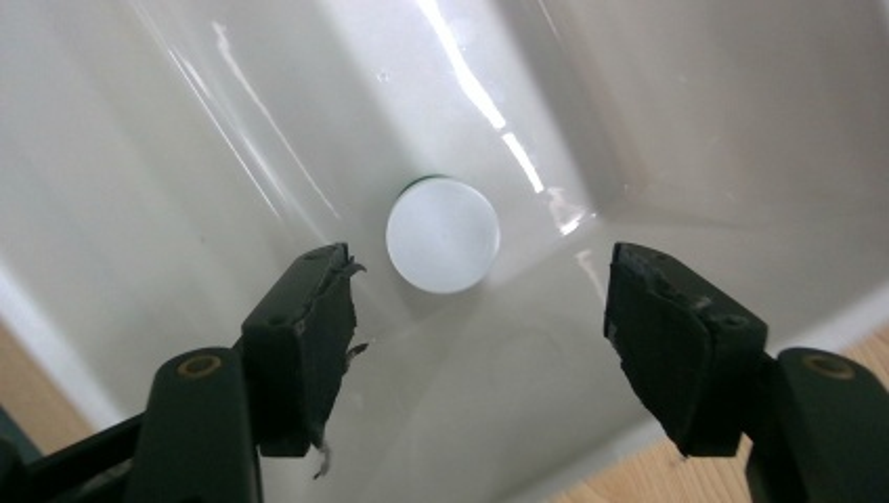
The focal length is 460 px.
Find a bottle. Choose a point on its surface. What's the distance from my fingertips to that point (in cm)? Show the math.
Where the fingertips would meet: pixel (479, 277), depth ≈ 11.2 cm
Bottle: pixel (441, 235), depth ≈ 16.0 cm
Ahead = object depth − fingertip depth = 16.0 − 11.2 = 4.8 cm
Right of the fingertips ≈ -1.0 cm
Down from the fingertips ≈ -1.2 cm
Straight-line distance = √(ahead² + right² + down²) = √(4.8² + (-1.0)² + (-1.2)²) = 5.0 cm
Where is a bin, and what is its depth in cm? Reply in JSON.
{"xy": [158, 158], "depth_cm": 15.5}
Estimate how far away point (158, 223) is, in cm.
14.0
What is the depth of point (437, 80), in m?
0.20
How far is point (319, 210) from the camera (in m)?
0.21
